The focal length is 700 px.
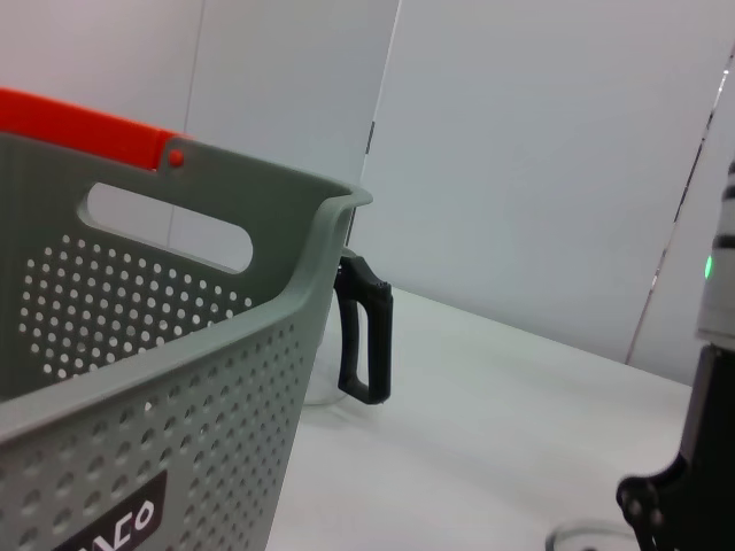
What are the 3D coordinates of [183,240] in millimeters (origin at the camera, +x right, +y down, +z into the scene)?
(-158, -35, 625)

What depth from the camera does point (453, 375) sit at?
66.9 centimetres

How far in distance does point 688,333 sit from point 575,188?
0.707 feet

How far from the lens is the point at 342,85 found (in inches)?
32.51

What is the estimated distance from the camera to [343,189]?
1.078 feet

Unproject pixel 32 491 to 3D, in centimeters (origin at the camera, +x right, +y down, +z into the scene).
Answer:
(-7.4, 4.8, 16.1)

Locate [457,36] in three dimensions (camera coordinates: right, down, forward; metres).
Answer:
(0.122, -0.304, 0.876)

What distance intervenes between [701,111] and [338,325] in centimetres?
47.6

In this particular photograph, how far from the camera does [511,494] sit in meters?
0.481

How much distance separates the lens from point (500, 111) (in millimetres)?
872

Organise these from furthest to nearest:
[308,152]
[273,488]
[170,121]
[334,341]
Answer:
[308,152], [334,341], [170,121], [273,488]

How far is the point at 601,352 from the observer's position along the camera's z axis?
87.1 cm

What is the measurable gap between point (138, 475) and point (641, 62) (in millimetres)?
781

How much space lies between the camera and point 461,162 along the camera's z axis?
89.8cm

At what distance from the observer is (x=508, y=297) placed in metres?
0.903

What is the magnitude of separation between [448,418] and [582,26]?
51.5 cm

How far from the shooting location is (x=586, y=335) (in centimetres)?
87.5

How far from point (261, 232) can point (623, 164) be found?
1.977 feet

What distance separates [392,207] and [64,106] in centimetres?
58.7

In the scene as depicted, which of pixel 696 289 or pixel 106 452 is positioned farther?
pixel 696 289

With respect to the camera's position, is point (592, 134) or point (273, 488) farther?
point (592, 134)

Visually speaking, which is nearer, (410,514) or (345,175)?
(410,514)

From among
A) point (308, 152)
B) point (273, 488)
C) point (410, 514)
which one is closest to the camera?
point (273, 488)
